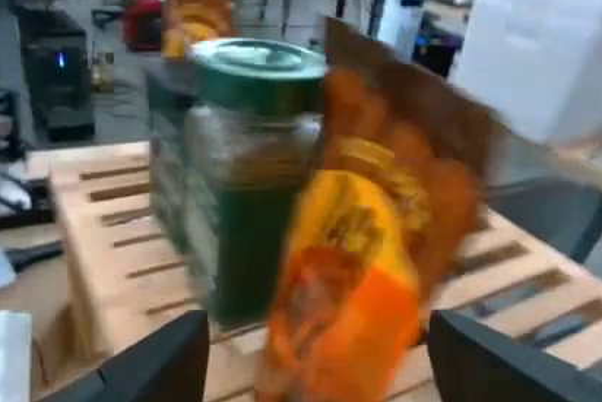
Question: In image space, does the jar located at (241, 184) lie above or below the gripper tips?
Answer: above

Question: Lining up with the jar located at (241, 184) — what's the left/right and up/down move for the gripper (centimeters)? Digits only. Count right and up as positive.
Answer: (-2.1, +2.4)

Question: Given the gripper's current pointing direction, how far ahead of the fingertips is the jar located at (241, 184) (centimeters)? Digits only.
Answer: 5.2

